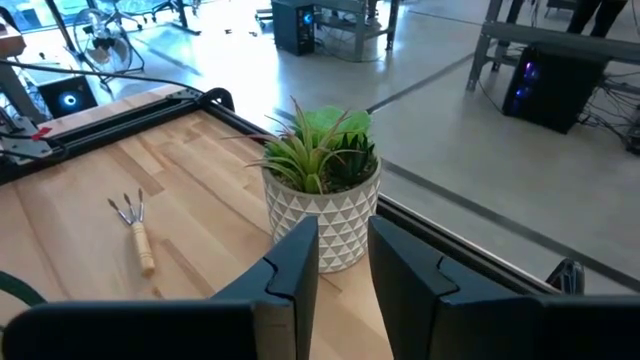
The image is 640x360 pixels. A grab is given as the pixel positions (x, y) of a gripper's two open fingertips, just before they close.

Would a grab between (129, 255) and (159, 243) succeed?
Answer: Yes

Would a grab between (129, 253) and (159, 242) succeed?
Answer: Yes

